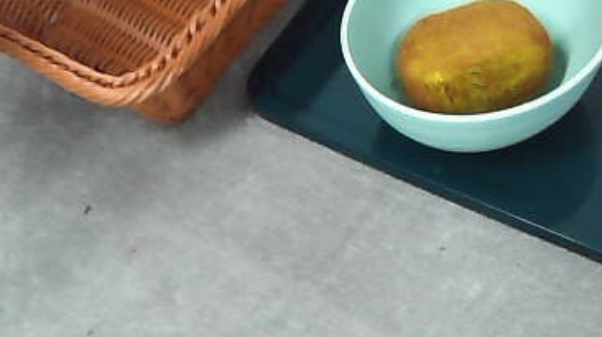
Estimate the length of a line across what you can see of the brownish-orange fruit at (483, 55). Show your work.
True size ≈ 7.2 cm
Opposite edges: (395, 72), (554, 43)
Apparent size = √((554 − 395)² + (72 − 43)²) = 162 px
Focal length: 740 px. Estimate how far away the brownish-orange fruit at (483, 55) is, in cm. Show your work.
Distance from the camera = focal length × true size ÷ apparent size = 740 × 7.2 ÷ 162 = 32.9 cm
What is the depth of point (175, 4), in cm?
46.7
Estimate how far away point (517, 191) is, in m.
0.35
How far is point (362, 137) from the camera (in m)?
0.39
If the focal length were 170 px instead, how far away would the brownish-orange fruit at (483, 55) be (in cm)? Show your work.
Distance from the camera = focal length × true size ÷ apparent size = 170 × 7.2 ÷ 162 = 7.6 cm
